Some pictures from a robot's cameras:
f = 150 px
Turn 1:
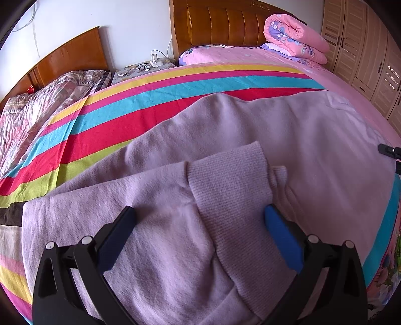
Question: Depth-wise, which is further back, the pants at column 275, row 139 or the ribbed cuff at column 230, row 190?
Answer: the pants

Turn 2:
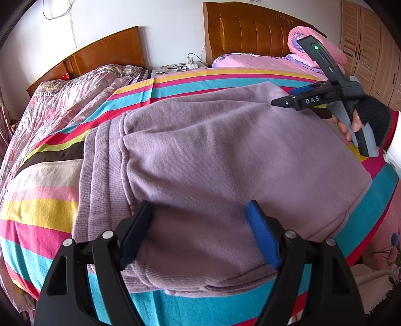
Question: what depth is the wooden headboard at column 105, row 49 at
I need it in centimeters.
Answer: 91.2cm

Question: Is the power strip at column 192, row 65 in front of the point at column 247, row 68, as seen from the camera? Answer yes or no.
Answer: no

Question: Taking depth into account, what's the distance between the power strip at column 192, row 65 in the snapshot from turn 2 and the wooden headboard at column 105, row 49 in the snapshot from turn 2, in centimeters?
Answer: 86.4cm

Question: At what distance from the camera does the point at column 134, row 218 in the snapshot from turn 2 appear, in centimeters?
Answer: 8.4cm

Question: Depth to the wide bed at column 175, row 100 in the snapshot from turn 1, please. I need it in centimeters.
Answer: 23.5cm

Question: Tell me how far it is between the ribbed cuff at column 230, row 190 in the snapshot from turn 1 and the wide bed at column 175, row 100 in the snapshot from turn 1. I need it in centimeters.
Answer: 19.3cm

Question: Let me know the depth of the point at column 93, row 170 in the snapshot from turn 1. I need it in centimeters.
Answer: 12.5cm

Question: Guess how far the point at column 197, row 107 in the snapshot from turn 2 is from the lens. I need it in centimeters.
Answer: 16.9cm

